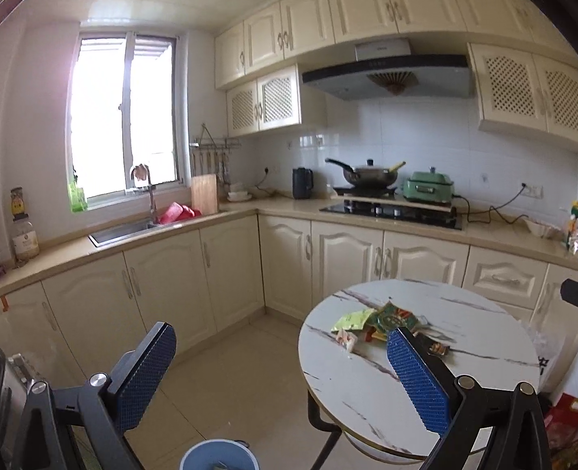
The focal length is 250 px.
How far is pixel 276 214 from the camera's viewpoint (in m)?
1.623

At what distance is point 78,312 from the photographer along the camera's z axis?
85.8 centimetres

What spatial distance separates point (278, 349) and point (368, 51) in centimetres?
182.4

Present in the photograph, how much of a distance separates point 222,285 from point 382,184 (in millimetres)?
1127

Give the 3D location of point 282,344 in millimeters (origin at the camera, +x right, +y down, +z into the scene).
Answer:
(-38, 674, 1515)

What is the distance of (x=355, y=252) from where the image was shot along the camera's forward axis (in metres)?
1.360

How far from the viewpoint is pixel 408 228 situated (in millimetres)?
1140

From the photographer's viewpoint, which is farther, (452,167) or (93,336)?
(452,167)

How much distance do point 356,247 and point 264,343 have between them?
0.813 m

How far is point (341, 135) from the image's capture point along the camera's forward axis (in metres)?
1.816

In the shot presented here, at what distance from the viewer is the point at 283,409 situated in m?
1.002

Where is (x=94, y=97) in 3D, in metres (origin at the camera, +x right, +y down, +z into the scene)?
(-1.388, -1.029, 1.287)

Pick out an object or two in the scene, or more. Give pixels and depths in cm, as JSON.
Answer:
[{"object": "tan tile floor", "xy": [239, 397], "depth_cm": 107.6}]

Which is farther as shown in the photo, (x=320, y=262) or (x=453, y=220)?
(x=320, y=262)

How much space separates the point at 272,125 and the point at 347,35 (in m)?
0.874

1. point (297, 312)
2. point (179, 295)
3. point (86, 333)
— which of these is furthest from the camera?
point (297, 312)

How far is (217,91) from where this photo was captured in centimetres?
198.9

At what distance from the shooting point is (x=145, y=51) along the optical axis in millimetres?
1510
